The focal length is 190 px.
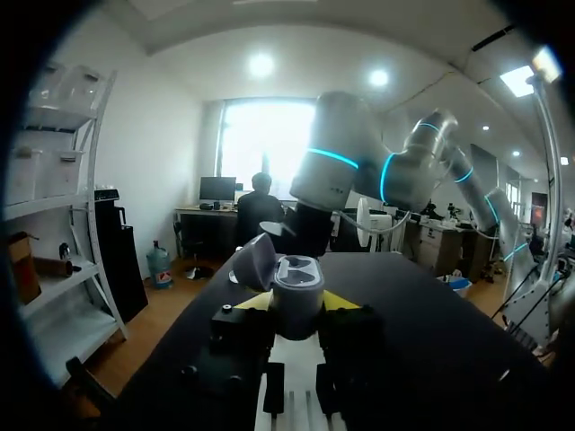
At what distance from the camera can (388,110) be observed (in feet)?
8.50

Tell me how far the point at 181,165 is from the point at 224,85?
1.32 metres

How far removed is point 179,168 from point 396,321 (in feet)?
8.94

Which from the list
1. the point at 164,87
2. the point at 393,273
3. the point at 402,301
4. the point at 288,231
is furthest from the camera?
the point at 164,87

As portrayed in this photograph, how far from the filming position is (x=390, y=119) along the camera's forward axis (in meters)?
2.59

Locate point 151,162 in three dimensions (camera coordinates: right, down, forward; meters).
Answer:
(-1.613, -0.644, 1.579)

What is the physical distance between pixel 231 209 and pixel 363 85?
2.48m

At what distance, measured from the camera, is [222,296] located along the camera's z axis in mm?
381

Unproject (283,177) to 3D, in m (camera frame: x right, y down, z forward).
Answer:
(-0.191, -0.636, 2.784)

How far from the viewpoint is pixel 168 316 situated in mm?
1121

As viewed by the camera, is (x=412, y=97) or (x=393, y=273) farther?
(x=412, y=97)

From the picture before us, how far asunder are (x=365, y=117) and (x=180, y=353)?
0.47 metres

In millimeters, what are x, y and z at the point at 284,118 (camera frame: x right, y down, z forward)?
(-184, -1568, 2643)

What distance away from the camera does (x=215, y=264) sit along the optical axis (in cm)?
226.0

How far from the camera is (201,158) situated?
105.59 inches

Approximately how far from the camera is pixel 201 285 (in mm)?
1704

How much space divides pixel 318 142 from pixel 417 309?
1.304 ft

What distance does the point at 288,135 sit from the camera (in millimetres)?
2688

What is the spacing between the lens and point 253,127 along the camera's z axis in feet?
8.76

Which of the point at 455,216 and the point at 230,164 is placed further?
the point at 230,164

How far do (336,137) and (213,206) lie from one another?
2256 mm

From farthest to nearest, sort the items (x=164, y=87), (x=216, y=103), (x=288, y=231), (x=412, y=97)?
1. (x=216, y=103)
2. (x=412, y=97)
3. (x=164, y=87)
4. (x=288, y=231)

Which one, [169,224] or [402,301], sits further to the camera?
[169,224]
